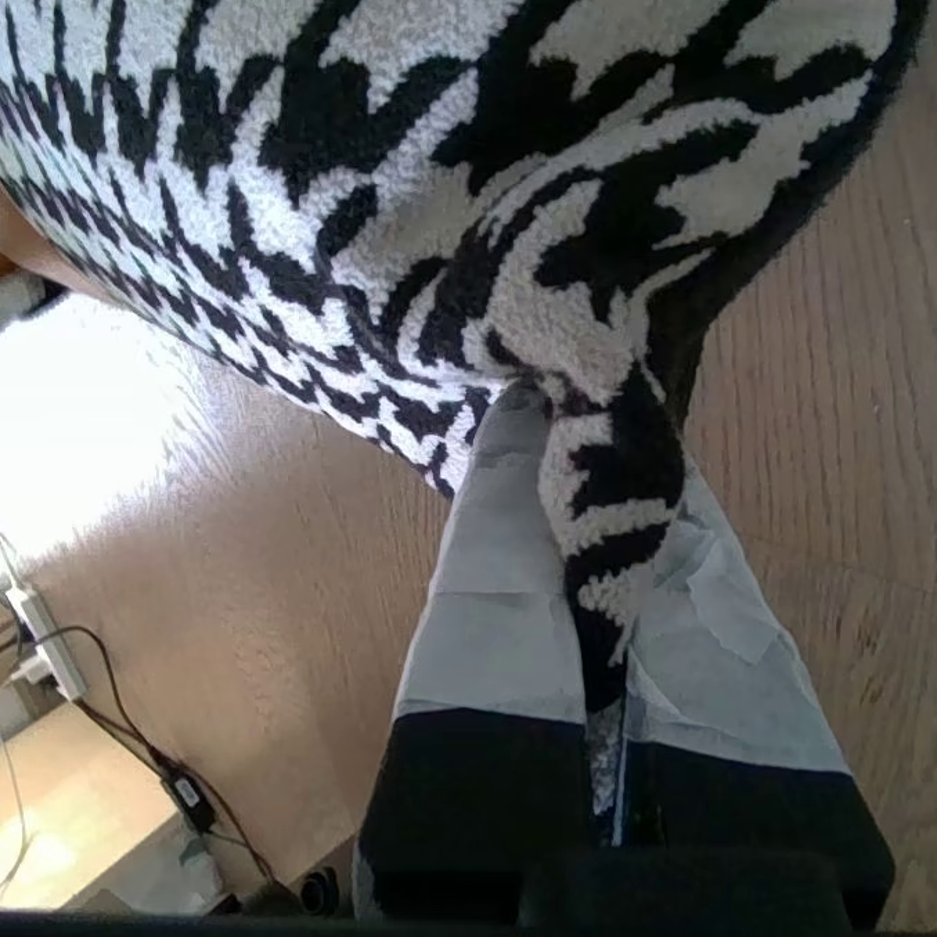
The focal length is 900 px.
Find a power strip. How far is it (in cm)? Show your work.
Position in the image: (28, 608)
Edge pixels: (16, 586), (80, 699)
Size in the image = √((80 − 16)² + (699 − 586)²) = 130 px
Actual size ≈ 21.8 cm
Distance = focal length × actual size / size in the image = 900 × 21.8 / 130 = 150.9 cm
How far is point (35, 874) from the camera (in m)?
1.319
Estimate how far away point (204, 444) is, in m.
0.717
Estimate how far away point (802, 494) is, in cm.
35.9
